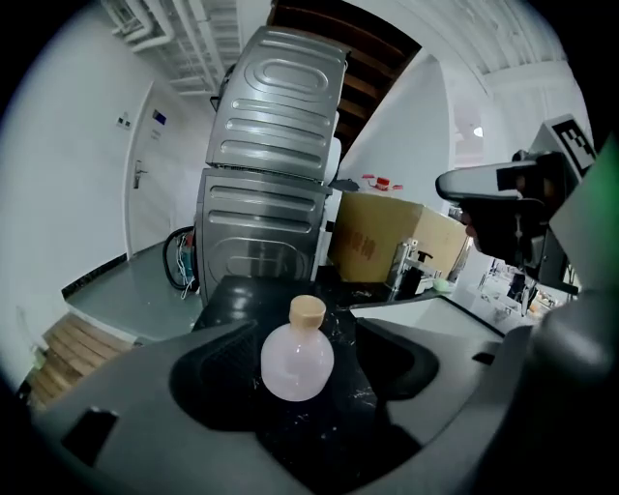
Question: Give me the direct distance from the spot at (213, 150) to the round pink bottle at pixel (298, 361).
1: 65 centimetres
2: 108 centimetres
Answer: 1

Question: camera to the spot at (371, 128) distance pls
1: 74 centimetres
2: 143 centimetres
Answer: 2

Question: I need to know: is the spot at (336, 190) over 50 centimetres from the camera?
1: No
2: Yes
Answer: 2

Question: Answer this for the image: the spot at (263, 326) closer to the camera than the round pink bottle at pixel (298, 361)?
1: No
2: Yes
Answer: 1

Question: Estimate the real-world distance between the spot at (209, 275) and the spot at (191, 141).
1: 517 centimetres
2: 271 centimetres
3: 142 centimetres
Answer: 2

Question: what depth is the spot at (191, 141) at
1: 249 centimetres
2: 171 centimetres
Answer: 2

